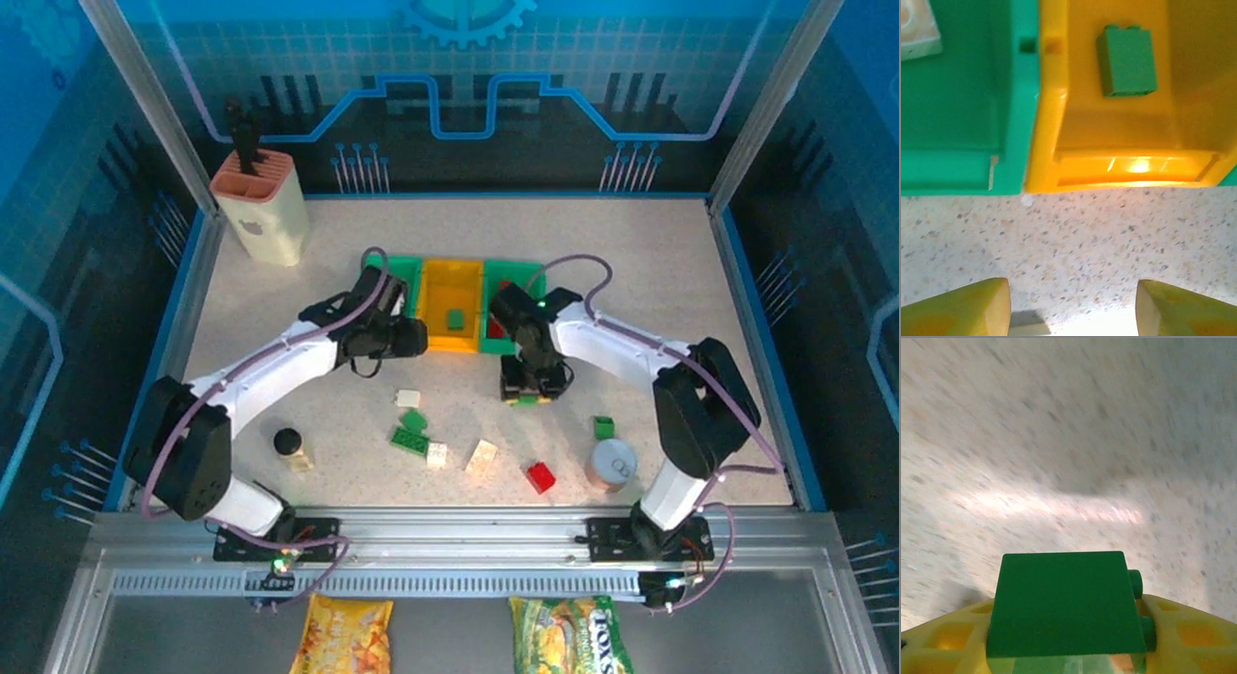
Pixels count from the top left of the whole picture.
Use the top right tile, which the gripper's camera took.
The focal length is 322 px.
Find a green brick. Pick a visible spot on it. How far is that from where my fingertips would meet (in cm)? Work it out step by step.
Where the fingertips would meet: pixel (1072, 296), depth: about 9.3 cm
Green brick: pixel (1127, 60), depth: about 19.5 cm
Ahead = object depth - fingertip depth = 19.5 - 9.3 = 10.2 cm
Right of the fingertips: about 3.5 cm
Down from the fingertips: about -10.7 cm
Total distance = sqrt(ahead^2 + right^2 + down^2) = sqrt(10.2^2 + 3.5^2 + (-10.7)^2) = 15.2 cm
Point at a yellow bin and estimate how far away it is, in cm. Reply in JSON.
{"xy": [1216, 90], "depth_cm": 19.1}
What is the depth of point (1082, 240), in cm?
20.5
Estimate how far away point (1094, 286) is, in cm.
20.7
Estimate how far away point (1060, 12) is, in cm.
11.9
